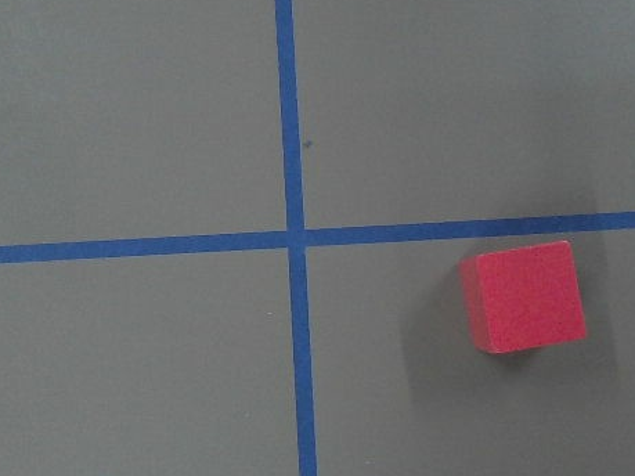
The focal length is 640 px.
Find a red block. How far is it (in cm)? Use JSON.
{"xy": [522, 291], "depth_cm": 32.6}
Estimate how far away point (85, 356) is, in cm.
36.9
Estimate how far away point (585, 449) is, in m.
0.37
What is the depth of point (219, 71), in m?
0.38
